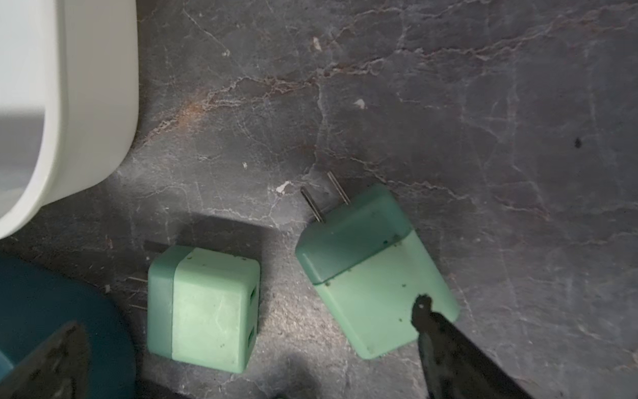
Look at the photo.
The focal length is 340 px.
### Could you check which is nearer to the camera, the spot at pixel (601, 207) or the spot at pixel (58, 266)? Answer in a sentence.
In the depth comparison of the spot at pixel (601, 207) and the spot at pixel (58, 266), the closer one is the spot at pixel (601, 207).

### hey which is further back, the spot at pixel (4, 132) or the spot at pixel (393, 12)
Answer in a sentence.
Between the spot at pixel (4, 132) and the spot at pixel (393, 12), the greater distance from the camera belongs to the spot at pixel (4, 132).

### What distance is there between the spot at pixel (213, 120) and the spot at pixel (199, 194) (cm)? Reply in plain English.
Straight-line distance, the spot at pixel (213, 120) to the spot at pixel (199, 194): 3.5 cm.

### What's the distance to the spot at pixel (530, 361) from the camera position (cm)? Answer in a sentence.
In this image, the depth of the spot at pixel (530, 361) is roughly 16.0 cm.

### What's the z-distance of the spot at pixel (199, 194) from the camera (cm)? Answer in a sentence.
The spot at pixel (199, 194) sits 16.1 cm from the camera.

